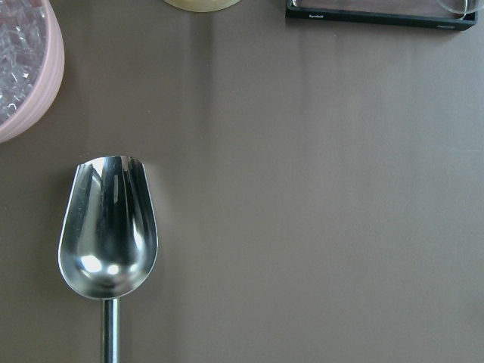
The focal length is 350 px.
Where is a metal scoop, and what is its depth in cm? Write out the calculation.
Location: (108, 245)
Endpoints: (59, 249), (152, 266)
Span in pixels = sqrt((152 - 59)^2 + (266 - 249)^2) = 95 px
Real span ≈ 9.3 cm
Depth = focal length * real span / span in pixels = 350 * 9.3 / 95 = 34.3 cm
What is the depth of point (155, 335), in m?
0.38
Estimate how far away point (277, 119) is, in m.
0.39
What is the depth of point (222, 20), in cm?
39.4
